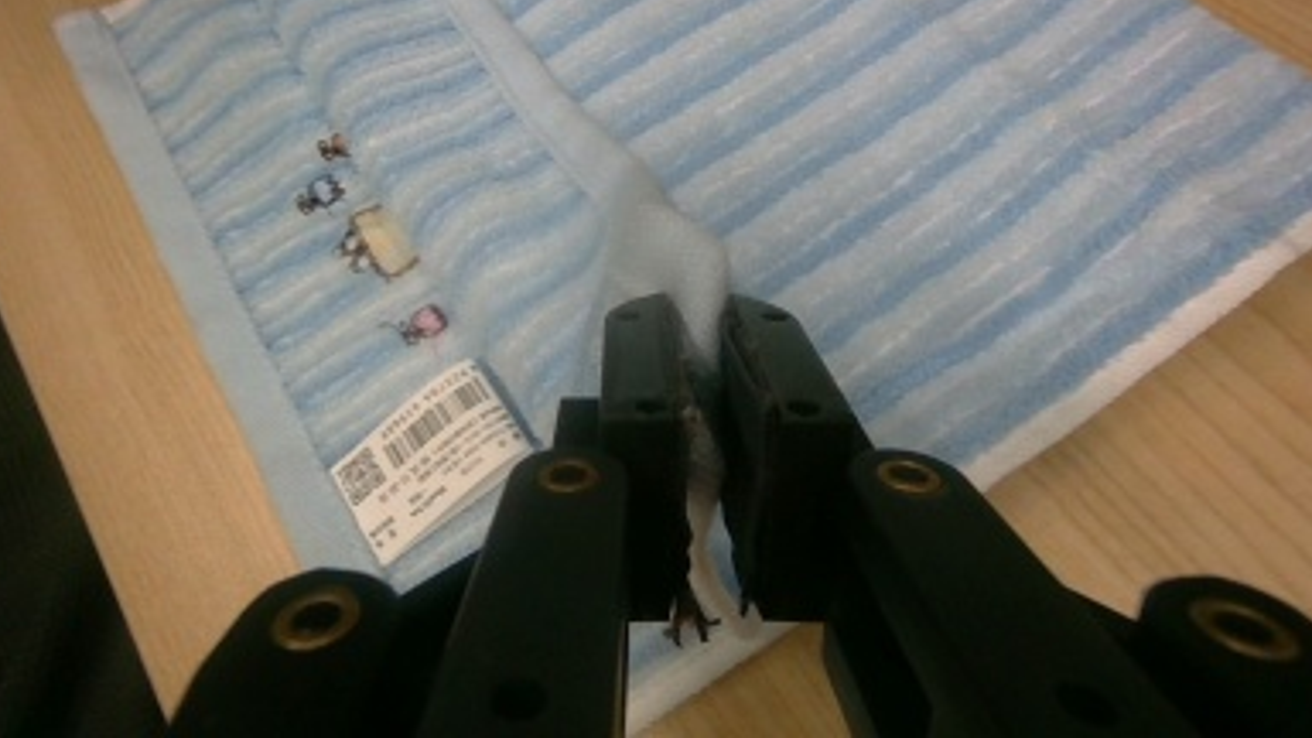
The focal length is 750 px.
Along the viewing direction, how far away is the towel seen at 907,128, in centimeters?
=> 19.4
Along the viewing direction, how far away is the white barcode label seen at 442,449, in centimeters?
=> 16.9
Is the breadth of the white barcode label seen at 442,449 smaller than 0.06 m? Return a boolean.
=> True
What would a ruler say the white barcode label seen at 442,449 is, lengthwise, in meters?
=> 0.041
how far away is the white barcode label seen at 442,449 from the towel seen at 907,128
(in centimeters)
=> 14.3
